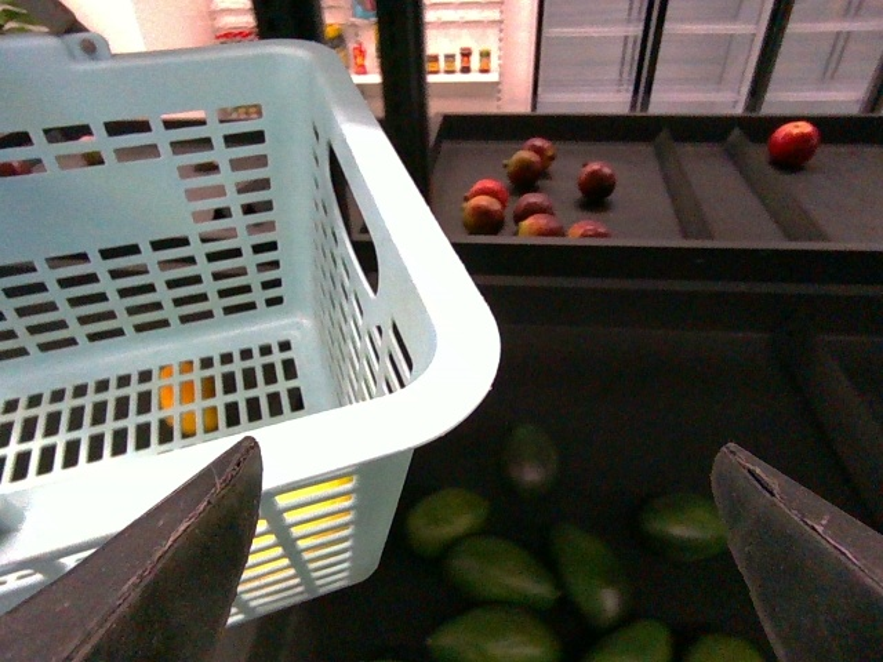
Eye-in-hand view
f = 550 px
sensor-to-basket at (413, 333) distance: 18.2 centimeters.
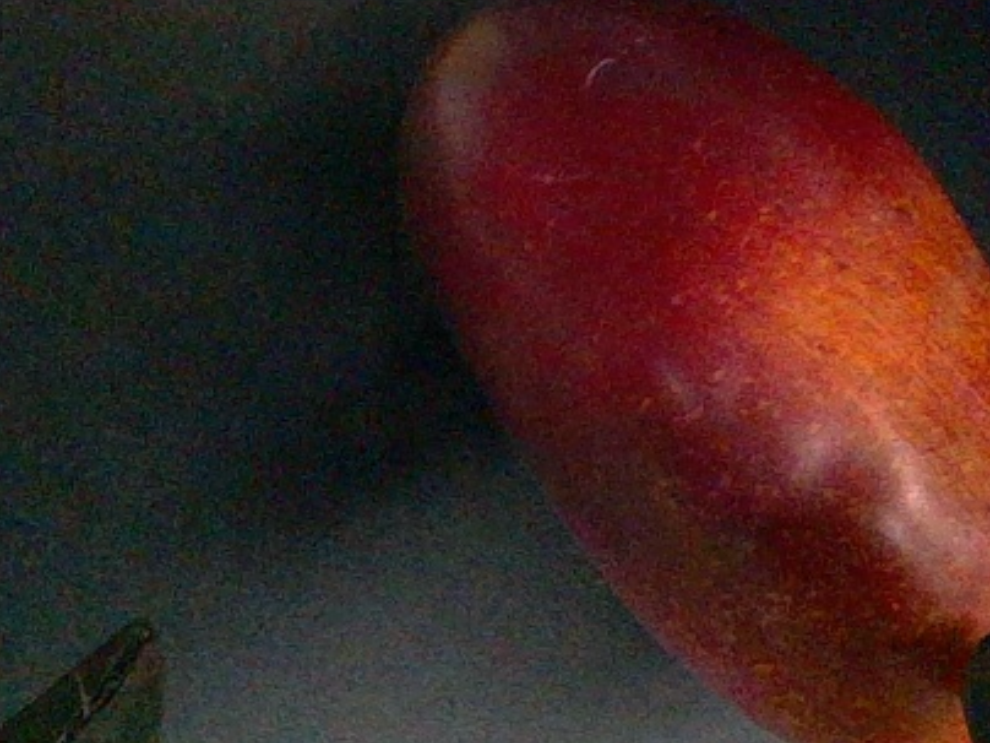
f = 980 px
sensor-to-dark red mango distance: 9.9 centimeters.
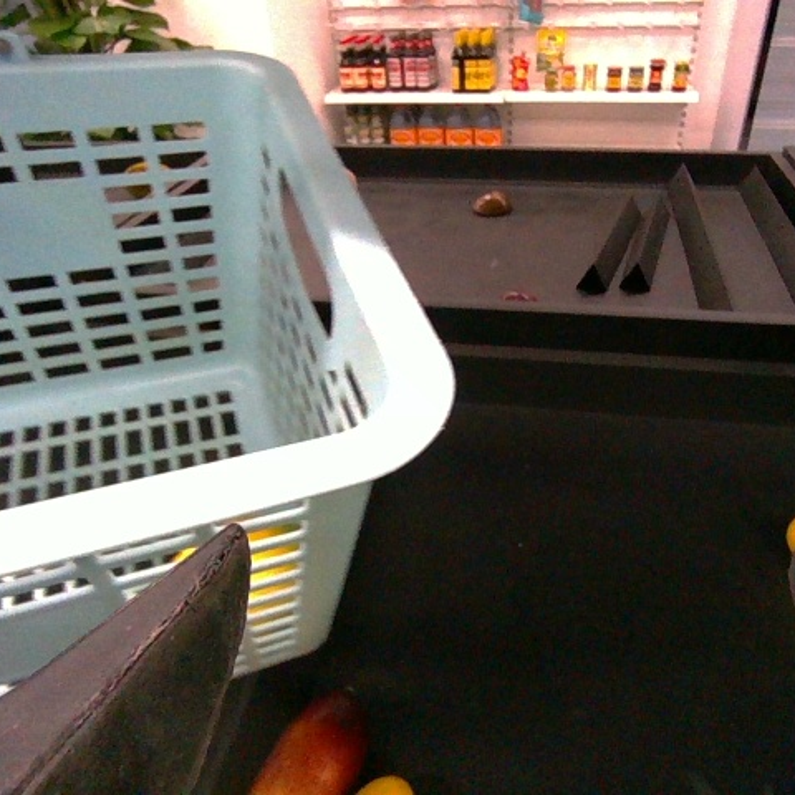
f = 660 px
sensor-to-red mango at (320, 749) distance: 42.8 centimeters.
